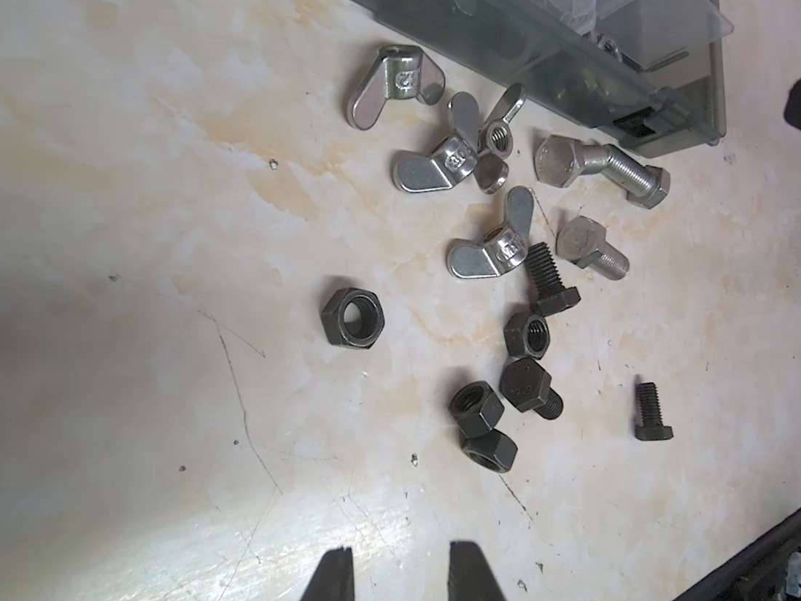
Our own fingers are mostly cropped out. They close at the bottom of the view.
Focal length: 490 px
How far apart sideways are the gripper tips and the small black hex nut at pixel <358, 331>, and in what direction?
left: 1.3 cm
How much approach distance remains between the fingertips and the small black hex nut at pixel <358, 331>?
10.1 cm
